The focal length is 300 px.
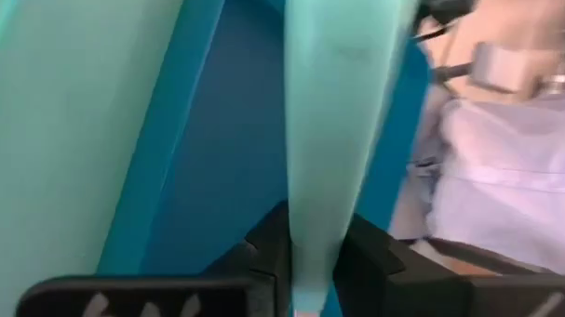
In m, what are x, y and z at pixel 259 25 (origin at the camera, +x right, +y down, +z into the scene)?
(-0.016, -0.091, 0.205)

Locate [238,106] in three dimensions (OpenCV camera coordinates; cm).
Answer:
(-3.0, -3.6, 20.6)

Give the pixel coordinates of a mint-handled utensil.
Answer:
[340, 129]

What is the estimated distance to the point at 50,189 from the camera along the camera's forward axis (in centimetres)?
14.7

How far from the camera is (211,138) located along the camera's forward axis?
197mm

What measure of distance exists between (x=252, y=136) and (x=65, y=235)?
12.5 centimetres

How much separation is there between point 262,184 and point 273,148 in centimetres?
2.9

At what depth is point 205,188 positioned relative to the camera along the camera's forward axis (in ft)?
0.658

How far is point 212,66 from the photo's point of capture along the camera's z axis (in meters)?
0.188

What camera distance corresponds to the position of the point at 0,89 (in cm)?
12.8

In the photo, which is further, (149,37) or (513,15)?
(513,15)

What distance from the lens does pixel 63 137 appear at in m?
0.147

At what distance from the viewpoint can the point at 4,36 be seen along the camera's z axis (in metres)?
0.126

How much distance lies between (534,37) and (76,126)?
4.445m

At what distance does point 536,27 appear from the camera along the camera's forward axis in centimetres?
326.3

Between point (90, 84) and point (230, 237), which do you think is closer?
point (90, 84)

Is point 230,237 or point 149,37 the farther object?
point 230,237

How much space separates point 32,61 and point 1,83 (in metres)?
0.015
